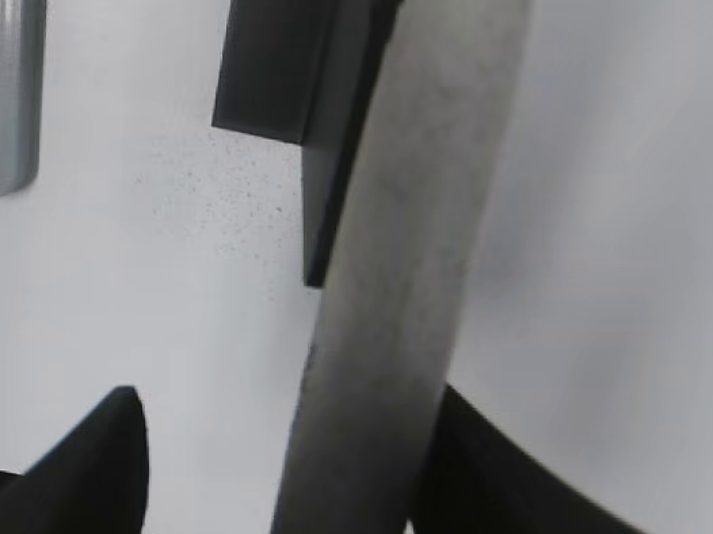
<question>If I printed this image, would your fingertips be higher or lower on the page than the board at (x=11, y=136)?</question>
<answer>Lower.</answer>
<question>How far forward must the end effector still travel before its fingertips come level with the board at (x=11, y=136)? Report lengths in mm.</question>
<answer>Approximately 122mm.</answer>
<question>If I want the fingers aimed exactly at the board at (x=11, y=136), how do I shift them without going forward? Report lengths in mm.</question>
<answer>Left 84mm and up 32mm.</answer>
